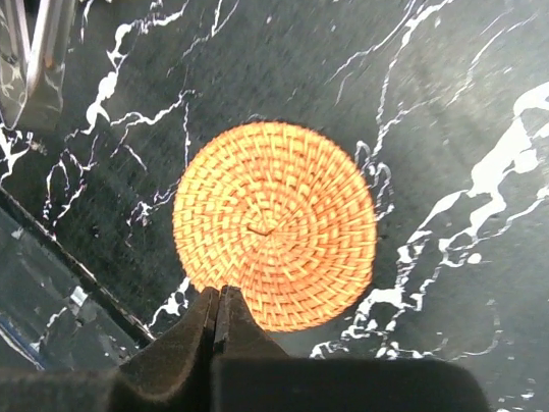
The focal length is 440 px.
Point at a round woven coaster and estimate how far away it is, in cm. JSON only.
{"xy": [274, 225], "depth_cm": 20.6}
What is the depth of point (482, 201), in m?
0.182
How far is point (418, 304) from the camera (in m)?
0.199
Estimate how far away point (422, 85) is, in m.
0.179
